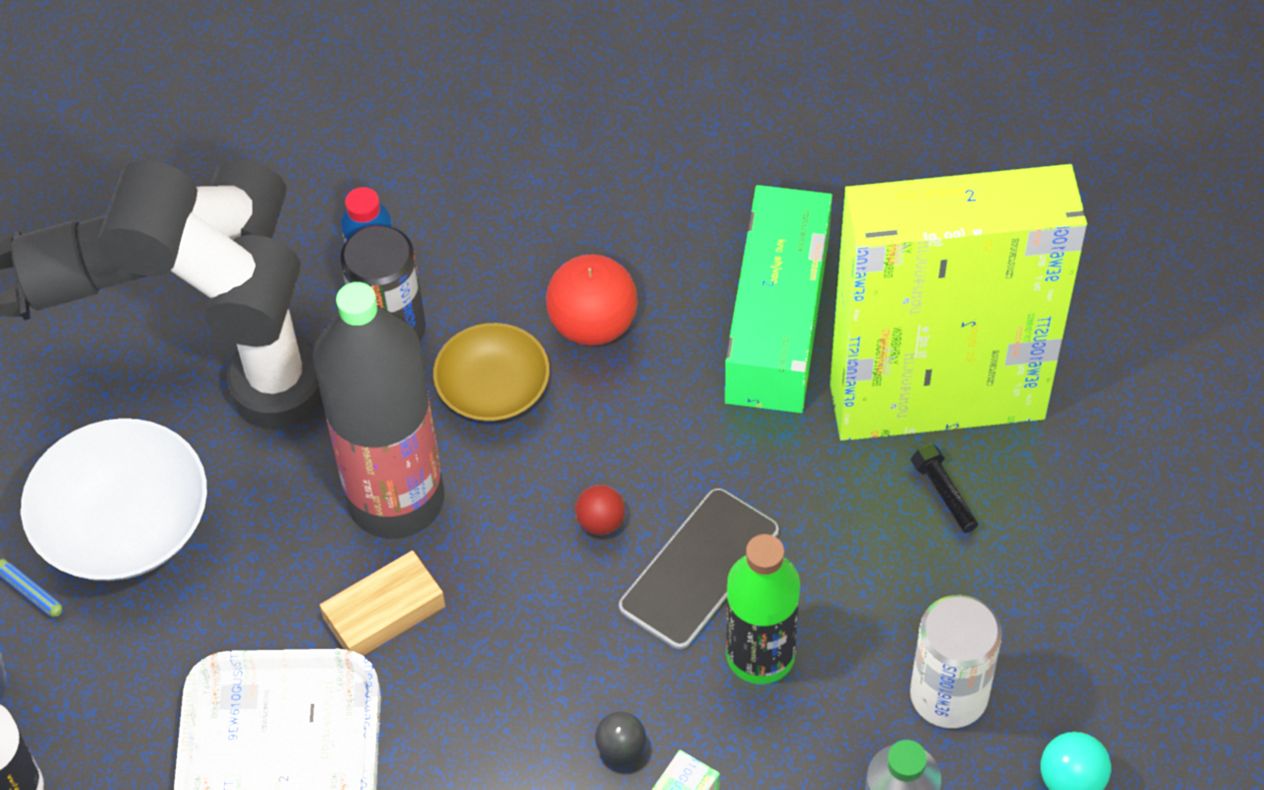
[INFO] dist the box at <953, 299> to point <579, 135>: 0.52 metres
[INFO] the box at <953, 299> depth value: 2.13 metres
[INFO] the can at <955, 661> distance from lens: 2.04 metres
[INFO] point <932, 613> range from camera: 2.07 metres
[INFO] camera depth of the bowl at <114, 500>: 2.28 metres
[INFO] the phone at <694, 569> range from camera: 2.22 metres
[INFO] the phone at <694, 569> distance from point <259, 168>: 0.53 metres
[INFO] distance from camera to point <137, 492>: 2.28 metres
